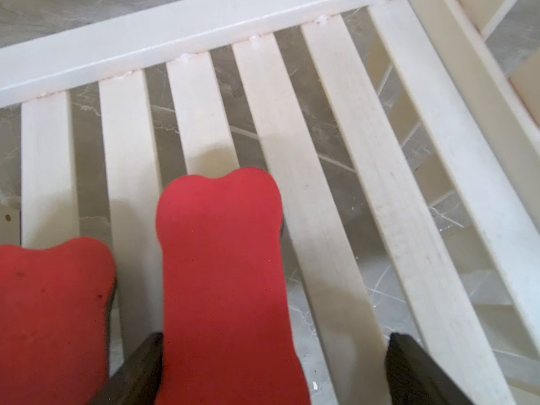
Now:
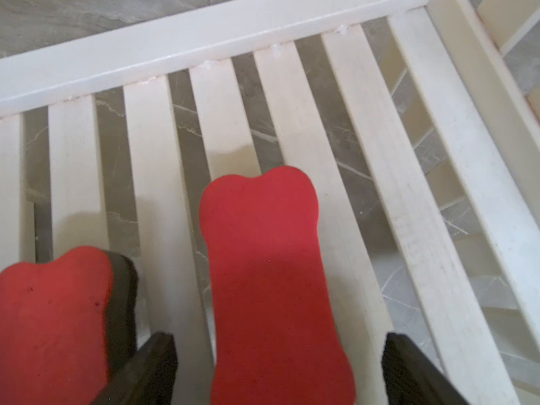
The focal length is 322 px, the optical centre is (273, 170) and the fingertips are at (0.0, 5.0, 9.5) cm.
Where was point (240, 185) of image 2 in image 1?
[201, 186]
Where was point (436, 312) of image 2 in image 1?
[423, 305]
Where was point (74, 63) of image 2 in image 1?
[48, 58]
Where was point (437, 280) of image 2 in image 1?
[423, 271]
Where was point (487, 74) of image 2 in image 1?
[470, 58]
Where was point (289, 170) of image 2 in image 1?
[254, 170]
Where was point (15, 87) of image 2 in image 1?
out of view
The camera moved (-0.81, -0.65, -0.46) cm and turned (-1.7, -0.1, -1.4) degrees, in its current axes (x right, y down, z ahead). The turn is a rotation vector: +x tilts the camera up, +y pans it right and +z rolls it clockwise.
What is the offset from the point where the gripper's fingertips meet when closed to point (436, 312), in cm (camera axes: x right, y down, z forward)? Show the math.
In image 1: (423, 305)
Lens distortion: small
With the camera's turn undone = (423, 305) rotated by (1.7, 0.1, 1.4) degrees = (419, 298)
Shift in x = 419 − 436 = -17 px
Pixels from centre = 419 − 273 = 146 px
Depth = (focal length × move right − pixels from centre × move ahead) / shift = (322 × (-0.81) − 146 × (-0.46)) / (-17) = (-260.82 − (-67.16)) / (-17) = -193.66 / (-17) = 11.4 cm
Right of the camera ≈ 5.8 cm
Down from the camera ≈ 4.7 cm
Offset = (right, down, depth) − fingertips = (5.8, 4.7, 11.4) − (0.0, 5.0, 9.5) = (5.8, -0.3, 1.9) cm
Would closing now pinch that exact spot? no
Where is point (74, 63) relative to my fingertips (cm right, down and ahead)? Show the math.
In image 1: (48, 58)
Lens distortion: small
With the camera's turn undone = (48, 58) rotated by (1.7, 0.1, 1.4) degrees = (49, 42)
Shift in x = 49 − 74 = -25 px
Pixels from centre = 49 − 273 = -224 px
Depth = (focal length × move right − pixels from centre × move ahead) / shift = (322 × (-0.81) − (-224) × (-0.46)) / (-25) = (-260.82 − 103.04) / (-25) = -363.86 / (-25) = 14.6 cm
Right of the camera ≈ -9.1 cm
Down from the camera ≈ -4.5 cm
Offset = (right, down, depth) − fingertips = (-9.1, -4.5, 14.6) − (0.0, 5.0, 9.5) = (-9.1, -9.5, 5.1) cm
Would closing now pinch that exact spot? no
